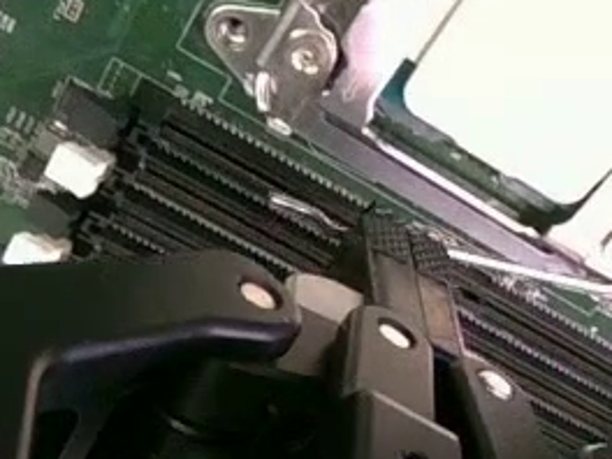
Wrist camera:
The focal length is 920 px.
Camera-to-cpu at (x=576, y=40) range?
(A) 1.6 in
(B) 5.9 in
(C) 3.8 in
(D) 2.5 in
B
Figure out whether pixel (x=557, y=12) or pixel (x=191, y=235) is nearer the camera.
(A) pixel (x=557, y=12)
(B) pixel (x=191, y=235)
A
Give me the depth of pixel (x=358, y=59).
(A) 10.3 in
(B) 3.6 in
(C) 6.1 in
C
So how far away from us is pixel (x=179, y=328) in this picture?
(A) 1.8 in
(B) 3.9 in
B
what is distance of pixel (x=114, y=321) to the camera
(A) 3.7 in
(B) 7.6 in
A
